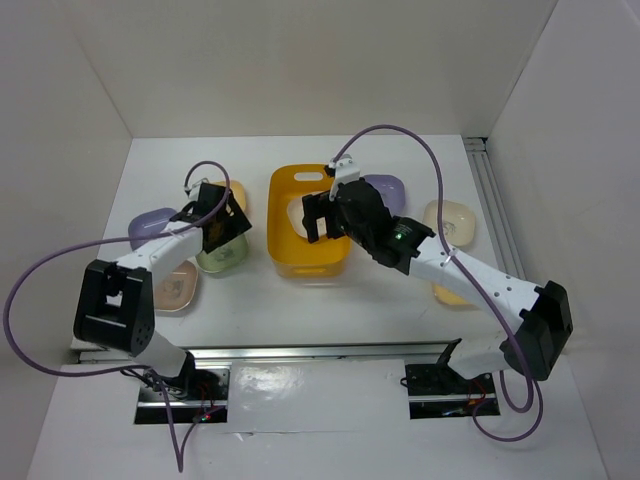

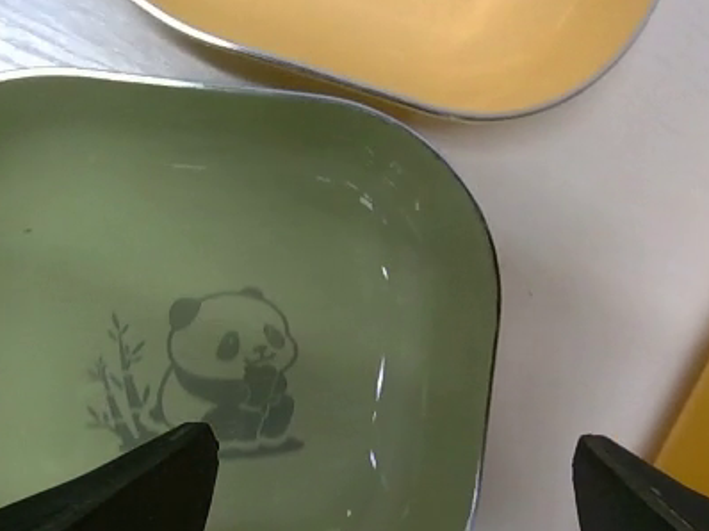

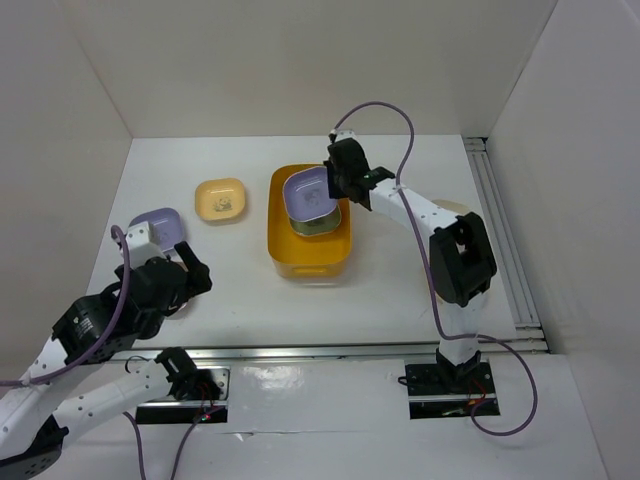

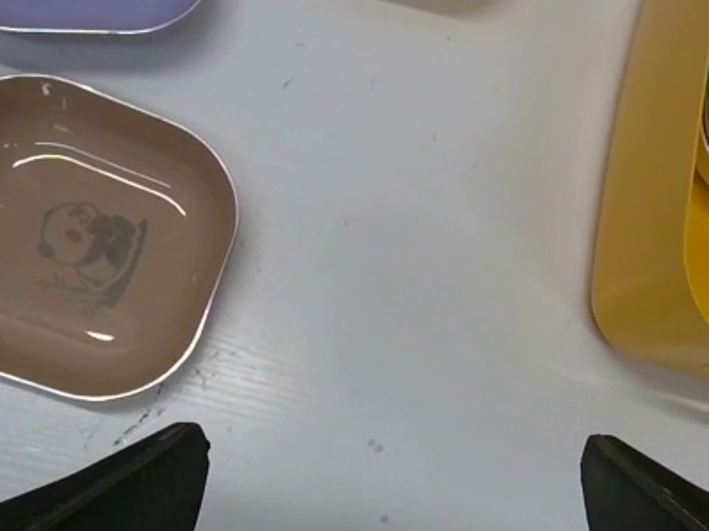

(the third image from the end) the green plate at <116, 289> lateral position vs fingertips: Left by 73 mm
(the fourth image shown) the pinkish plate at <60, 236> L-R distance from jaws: Left by 178 mm
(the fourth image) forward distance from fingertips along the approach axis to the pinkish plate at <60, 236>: 192 mm
